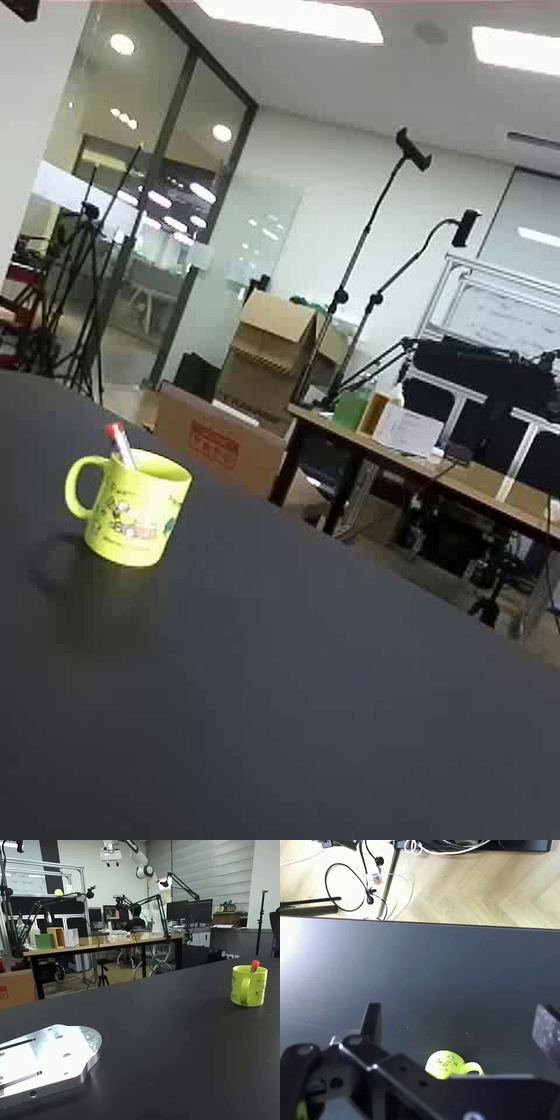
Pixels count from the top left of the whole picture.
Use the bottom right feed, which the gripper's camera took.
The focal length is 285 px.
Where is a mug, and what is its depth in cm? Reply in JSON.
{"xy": [442, 1065], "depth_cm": 53.7}
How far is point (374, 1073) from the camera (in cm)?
9.2
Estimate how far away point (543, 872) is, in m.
1.160
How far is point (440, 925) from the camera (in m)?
0.515
